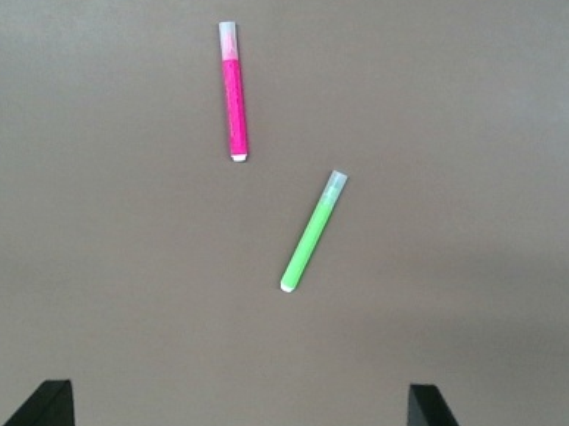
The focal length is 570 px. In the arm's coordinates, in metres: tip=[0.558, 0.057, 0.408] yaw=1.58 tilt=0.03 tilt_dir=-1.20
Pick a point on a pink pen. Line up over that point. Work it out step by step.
Pink pen: at (227, 28)
Spot straight below the gripper: (282, 199)
Offset right in the image ≈ -0.049 m
Offset up in the image ≈ 0.165 m
Image right, in the arm's axes = (cos(yaw), sin(yaw)) = (cos(1.58), sin(1.58)) = (-0.009, 1.000)
Image up, in the arm's axes = (-sin(yaw), cos(yaw)) = (-1.000, -0.009)
Move = offset right × image right + offset up × image up = -0.049 × (-0.009, 1.000) + 0.165 × (-1.000, -0.009) = (-0.165, -0.050) m
Target = tip + move = (0.558, 0.057) + (-0.165, -0.050) = (0.393, 0.007) m
Length of the move = √((-0.165)² + (-0.050)²) = 0.172 m
Lined up before moving (within 0.02 m)? 0.172 ≥ 0.02, so no
